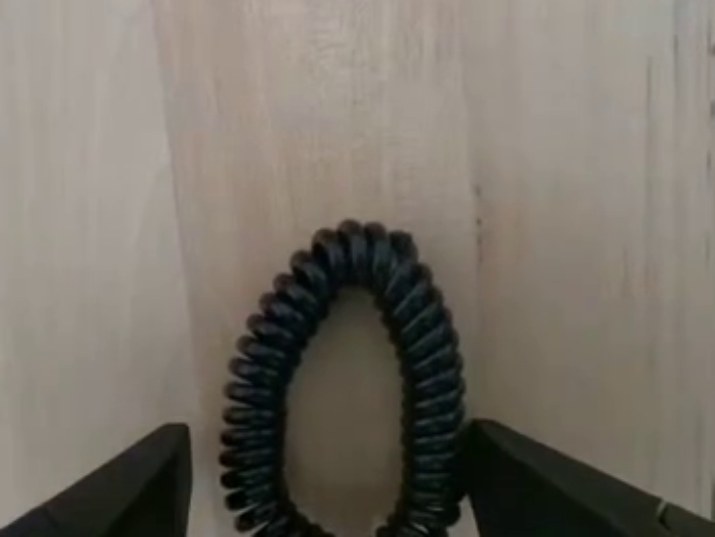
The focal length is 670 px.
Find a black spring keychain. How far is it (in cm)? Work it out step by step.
Position in the image: (363, 255)
Edge pixels: (228, 409), (462, 421)
Span in pixels = sqrt((462 - 228)**2 + (421 - 409)**2) = 234 px
Actual span ~ 3.5 cm
Depth = focal length * actual span / span in pixels = 670 * 3.5 / 234 = 10.0 cm
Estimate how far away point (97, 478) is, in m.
0.08
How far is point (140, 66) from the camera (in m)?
0.10
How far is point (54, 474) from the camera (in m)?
0.12
